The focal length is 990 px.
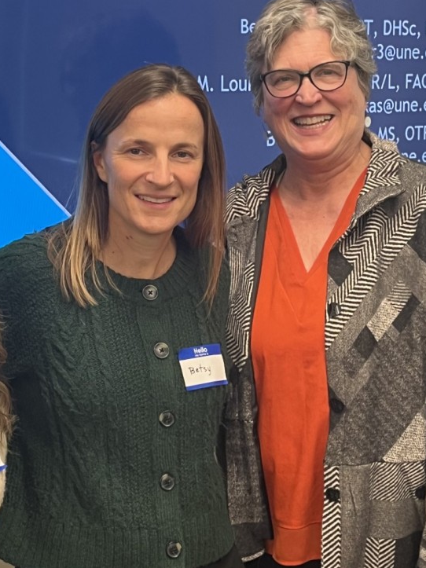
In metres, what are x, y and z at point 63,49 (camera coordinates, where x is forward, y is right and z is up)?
(2.06, -0.32, 0.50)

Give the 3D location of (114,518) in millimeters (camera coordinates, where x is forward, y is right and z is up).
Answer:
(1575, -157, -374)

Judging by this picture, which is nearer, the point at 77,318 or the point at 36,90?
the point at 77,318

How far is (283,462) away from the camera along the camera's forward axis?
1.82 metres

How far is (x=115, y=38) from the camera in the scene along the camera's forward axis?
7.00 feet

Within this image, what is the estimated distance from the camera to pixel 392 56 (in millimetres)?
2533

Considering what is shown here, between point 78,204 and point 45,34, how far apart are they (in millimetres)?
555

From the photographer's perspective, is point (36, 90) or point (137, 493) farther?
point (36, 90)

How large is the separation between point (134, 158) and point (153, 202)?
0.08 meters

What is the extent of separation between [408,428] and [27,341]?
0.68 metres

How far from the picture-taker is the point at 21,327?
162 cm

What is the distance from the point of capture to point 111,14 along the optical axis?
212cm

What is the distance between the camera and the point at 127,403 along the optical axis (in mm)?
1575

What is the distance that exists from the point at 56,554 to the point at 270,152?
117 cm

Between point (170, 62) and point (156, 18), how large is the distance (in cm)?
10

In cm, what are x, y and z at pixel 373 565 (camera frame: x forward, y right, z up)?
(179, 28, -50)

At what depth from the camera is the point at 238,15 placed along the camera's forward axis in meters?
2.28

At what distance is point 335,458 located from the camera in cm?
175

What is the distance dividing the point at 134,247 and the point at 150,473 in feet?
1.21

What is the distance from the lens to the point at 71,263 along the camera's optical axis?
5.24 feet

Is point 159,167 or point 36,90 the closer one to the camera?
point 159,167
